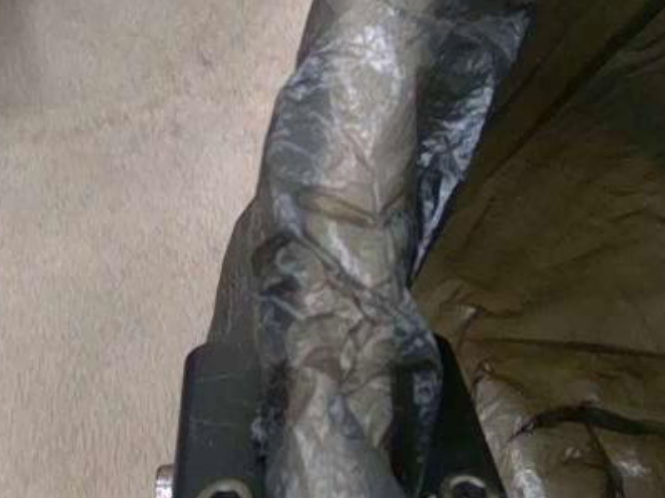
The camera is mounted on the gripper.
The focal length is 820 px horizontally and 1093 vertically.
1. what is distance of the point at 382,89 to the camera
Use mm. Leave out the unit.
132
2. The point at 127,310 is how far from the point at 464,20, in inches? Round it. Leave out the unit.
19
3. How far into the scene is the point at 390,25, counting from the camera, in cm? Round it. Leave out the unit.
14
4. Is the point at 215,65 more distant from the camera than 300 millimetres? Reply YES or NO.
YES
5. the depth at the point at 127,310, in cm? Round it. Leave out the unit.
60
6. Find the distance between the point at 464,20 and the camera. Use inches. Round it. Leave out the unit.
6
